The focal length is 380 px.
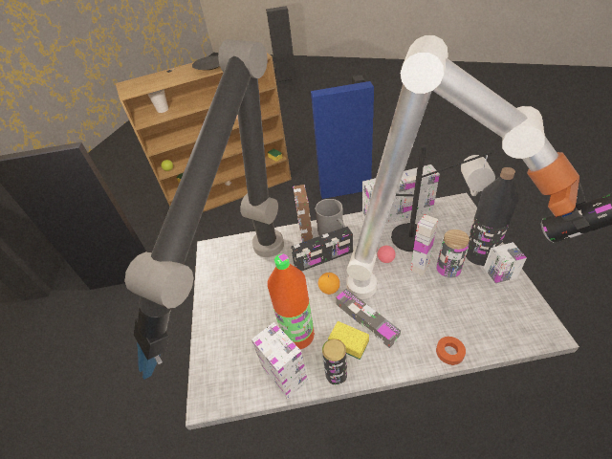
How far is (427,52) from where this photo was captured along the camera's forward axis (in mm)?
572

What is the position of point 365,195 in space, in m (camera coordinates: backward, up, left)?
(-1.202, 0.107, -0.189)

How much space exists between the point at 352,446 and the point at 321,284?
78.4 cm

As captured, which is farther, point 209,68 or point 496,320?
point 209,68

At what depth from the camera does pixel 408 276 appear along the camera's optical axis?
3.661ft

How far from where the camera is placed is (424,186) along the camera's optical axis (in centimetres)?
120.6

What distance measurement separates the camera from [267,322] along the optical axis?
3.456ft

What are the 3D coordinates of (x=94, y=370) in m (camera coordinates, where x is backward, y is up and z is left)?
(-1.778, -0.660, 0.991)

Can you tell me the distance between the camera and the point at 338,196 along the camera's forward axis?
248.2 centimetres

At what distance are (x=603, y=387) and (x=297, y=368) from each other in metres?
1.41

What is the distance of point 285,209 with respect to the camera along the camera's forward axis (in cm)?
244.1

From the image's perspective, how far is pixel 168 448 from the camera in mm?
1507

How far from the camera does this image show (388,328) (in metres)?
0.96

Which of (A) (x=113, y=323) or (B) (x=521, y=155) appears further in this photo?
(A) (x=113, y=323)

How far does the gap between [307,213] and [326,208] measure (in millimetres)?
131

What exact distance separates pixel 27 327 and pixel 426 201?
2088mm

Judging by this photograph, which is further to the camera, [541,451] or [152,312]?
[541,451]
